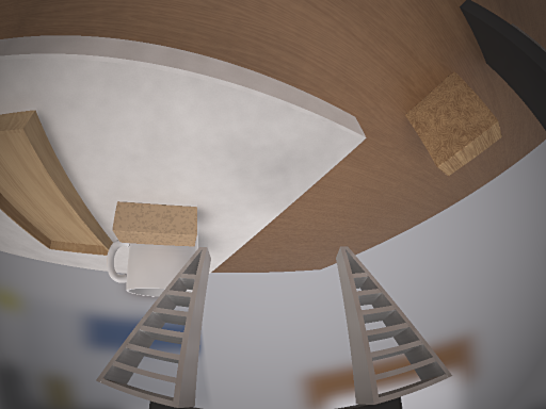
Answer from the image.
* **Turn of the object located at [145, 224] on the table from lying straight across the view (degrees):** 22°
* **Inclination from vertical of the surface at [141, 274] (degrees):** 1°
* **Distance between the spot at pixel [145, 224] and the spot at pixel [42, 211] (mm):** 160mm
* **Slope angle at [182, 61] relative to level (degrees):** 90°
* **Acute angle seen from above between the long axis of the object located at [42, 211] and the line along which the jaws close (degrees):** 70°
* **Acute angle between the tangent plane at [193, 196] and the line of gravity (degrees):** 90°
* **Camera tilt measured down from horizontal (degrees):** 27°
